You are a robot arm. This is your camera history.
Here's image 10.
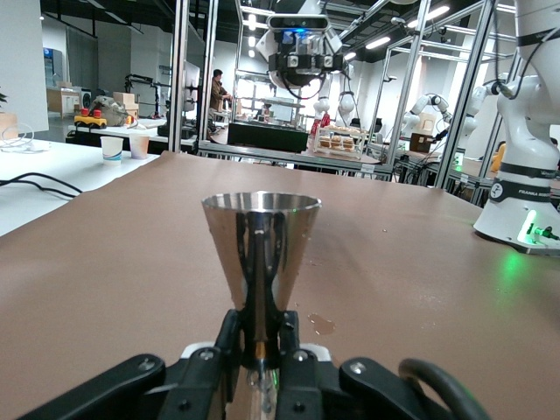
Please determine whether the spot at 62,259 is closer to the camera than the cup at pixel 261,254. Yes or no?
No.
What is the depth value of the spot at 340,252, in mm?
626mm.
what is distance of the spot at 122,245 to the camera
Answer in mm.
520mm.
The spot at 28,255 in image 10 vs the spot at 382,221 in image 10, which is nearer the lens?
The spot at 28,255 in image 10.
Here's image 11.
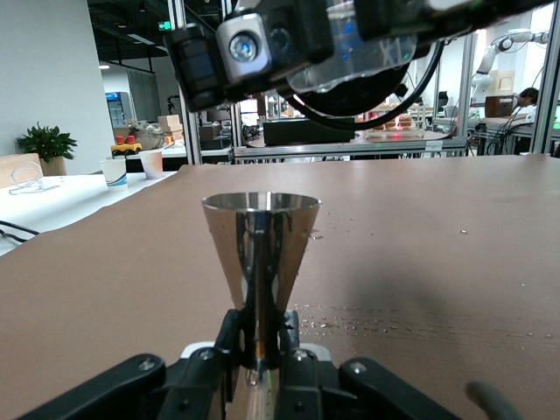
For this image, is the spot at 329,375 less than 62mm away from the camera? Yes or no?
No.
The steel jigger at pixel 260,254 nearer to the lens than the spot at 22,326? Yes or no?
Yes.
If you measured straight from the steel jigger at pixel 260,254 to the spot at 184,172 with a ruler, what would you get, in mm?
1053mm.
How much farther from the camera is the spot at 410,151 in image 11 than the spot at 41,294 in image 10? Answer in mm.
1373mm.
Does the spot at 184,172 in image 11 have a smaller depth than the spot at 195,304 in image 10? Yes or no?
No.
